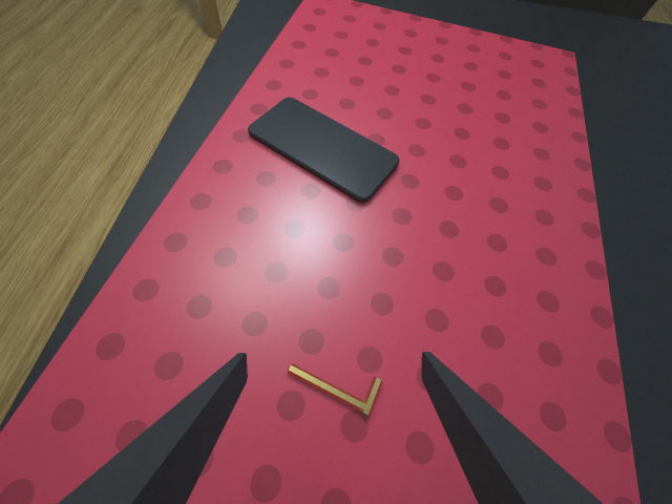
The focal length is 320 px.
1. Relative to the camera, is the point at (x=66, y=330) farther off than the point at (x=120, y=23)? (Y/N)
N
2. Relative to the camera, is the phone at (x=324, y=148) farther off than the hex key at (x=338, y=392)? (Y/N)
Y
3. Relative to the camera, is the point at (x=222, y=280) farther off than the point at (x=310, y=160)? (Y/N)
N
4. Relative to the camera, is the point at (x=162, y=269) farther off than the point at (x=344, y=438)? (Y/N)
Y
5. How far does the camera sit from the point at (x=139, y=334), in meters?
0.230
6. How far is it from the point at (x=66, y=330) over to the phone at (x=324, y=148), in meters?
0.257
